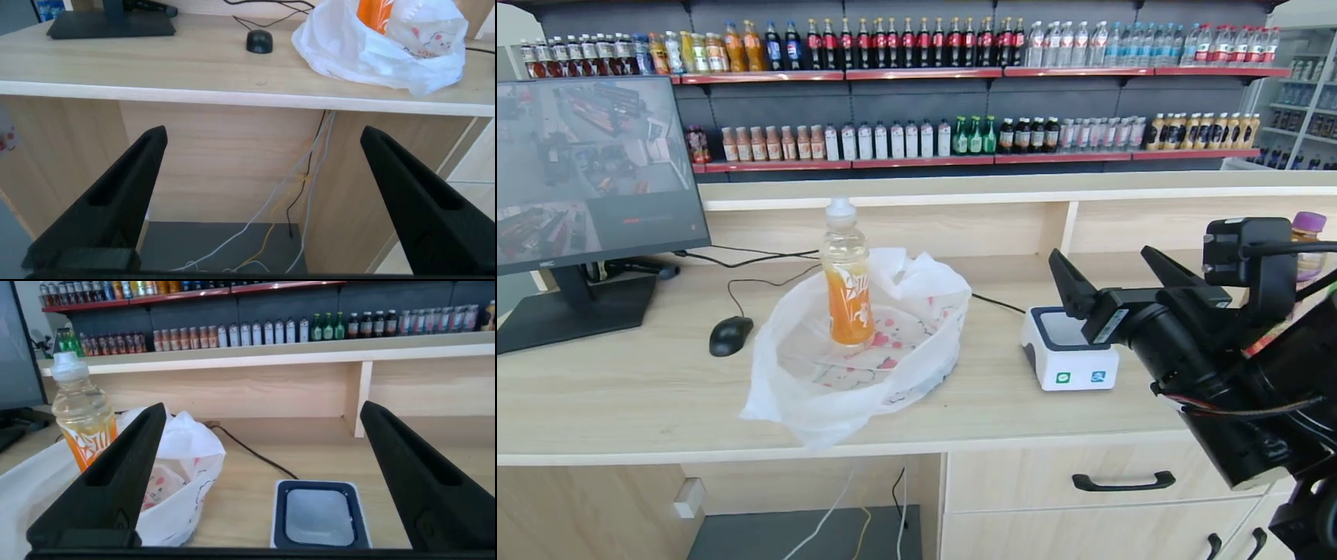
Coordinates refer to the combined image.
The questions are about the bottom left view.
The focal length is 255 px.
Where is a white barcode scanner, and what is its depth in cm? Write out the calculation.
Position in the image: (321, 513)
Opposite edges: (273, 513), (362, 516)
Span in the image = √((362 - 273)² + (516 - 513)²) = 89 px
Physical span ≈ 9.2 cm
Distance from the camera = focal length × physical span / span in the image = 255 × 9.2 / 89 = 26.4 cm
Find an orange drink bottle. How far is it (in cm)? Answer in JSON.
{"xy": [81, 413], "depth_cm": 32.1}
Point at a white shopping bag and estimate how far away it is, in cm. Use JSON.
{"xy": [182, 463], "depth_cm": 40.0}
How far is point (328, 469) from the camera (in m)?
0.44
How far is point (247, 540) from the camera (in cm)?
32.2
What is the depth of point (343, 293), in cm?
187.9
